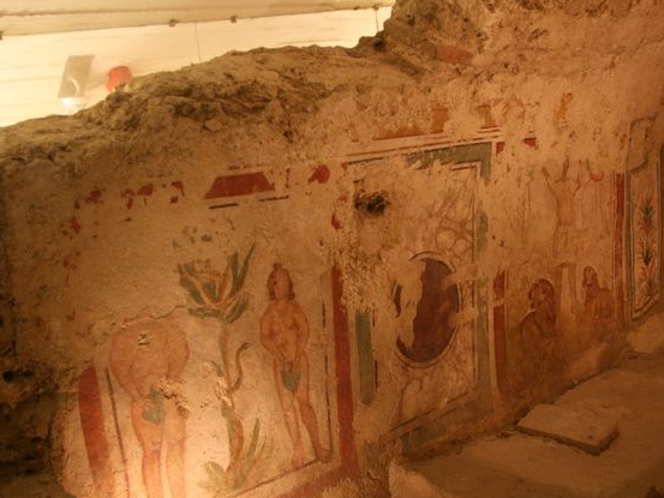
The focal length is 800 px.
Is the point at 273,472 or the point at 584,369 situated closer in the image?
the point at 273,472

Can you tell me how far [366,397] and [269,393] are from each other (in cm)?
44

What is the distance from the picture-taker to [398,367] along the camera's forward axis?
3071 mm

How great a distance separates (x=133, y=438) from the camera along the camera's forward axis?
7.91ft

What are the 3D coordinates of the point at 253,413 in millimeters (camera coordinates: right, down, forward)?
(-259, 547, 2660)

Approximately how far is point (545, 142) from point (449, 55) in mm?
793

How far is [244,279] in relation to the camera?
2.62m

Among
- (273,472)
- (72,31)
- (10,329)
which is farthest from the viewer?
(72,31)

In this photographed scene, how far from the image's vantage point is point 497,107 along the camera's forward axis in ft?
10.9

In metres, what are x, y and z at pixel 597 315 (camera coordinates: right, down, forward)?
(1.35, 0.34, 4.06)

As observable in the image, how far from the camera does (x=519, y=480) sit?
2998mm

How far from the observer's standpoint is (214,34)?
446 centimetres

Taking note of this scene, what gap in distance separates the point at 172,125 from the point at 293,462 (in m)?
1.22

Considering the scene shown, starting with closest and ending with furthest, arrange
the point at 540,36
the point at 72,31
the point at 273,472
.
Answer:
the point at 273,472 → the point at 540,36 → the point at 72,31

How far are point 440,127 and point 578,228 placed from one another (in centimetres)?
117

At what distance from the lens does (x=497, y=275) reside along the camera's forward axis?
3.46 meters

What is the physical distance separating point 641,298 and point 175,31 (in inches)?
115

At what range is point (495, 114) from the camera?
3.32 meters

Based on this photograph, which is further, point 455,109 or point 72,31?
point 72,31

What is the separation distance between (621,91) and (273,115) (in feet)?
7.09

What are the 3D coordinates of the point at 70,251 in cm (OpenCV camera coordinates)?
(-74, 1, 226)

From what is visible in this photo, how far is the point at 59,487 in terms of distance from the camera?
2164 millimetres

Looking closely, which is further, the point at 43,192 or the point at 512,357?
the point at 512,357
